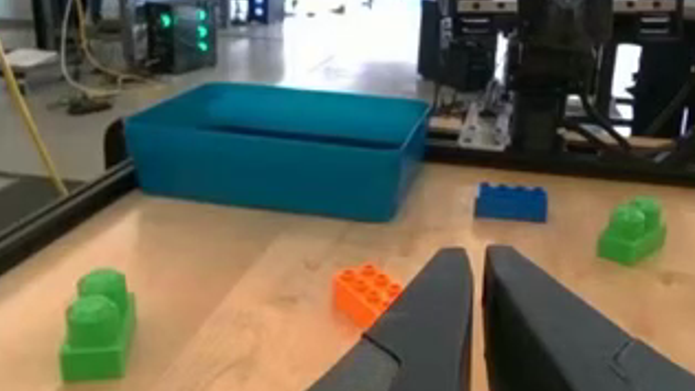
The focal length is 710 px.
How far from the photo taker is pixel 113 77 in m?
4.580

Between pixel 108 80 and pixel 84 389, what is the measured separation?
14.637 ft

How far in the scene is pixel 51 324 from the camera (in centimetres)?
45.3

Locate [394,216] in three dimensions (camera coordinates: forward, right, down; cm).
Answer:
(61.3, 4.2, 1.7)

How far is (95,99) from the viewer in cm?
413.7

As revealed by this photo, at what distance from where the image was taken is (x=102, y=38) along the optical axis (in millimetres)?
4782

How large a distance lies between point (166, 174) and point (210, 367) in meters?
0.265

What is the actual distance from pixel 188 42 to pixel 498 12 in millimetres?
4425

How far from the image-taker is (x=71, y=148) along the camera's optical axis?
3.440 meters

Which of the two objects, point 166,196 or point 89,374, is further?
point 166,196

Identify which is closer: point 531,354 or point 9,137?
point 531,354

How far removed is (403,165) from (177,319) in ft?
0.761

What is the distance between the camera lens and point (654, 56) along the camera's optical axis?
98.7cm

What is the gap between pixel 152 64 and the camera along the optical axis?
476.3 cm

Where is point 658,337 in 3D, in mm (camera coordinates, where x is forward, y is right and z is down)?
(443, 200, 91)

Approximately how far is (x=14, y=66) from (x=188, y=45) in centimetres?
102.9

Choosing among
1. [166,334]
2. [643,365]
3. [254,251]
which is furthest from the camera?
[254,251]

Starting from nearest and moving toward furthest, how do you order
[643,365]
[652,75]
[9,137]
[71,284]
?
[643,365] < [71,284] < [652,75] < [9,137]

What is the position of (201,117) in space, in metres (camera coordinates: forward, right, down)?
(0.770, -0.153, -0.084)

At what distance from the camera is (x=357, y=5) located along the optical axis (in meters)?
4.991

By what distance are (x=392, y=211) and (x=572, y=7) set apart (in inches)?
8.72

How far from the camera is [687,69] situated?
38.58 inches

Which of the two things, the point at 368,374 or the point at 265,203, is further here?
the point at 265,203
